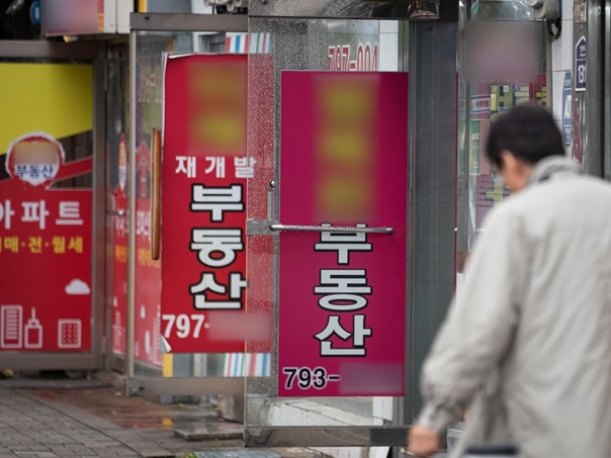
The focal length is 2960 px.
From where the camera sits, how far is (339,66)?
45.7 feet

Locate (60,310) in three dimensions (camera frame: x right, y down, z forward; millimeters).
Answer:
(-1969, 658, 23780)

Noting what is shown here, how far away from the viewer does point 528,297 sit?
6.87 metres

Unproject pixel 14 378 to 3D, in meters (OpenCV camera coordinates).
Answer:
(-2.37, 1.22, 24.12)

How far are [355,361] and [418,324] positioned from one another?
1.27 feet

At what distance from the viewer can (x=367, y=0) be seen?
1358 cm

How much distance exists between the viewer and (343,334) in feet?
46.4

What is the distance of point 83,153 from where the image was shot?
23.8 meters

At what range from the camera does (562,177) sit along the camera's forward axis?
7094mm

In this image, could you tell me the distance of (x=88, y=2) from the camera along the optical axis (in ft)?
72.8

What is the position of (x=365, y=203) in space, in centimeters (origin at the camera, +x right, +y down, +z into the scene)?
(29, -12, 1409)

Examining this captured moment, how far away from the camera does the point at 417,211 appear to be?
14.2 meters

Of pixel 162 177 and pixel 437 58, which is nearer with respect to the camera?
pixel 437 58

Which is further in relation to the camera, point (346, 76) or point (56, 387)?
point (56, 387)

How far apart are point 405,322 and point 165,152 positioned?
146 inches

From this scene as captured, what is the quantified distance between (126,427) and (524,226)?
1251 centimetres

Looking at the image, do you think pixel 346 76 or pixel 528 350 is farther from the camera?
pixel 346 76

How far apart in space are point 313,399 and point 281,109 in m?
1.43

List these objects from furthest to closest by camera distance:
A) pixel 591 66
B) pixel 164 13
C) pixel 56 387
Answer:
1. pixel 56 387
2. pixel 164 13
3. pixel 591 66

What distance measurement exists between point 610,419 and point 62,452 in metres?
10.3

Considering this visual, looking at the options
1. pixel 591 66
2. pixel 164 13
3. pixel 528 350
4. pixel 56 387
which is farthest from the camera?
pixel 56 387

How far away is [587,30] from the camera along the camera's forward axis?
1218 cm

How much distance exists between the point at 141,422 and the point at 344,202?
6035 millimetres
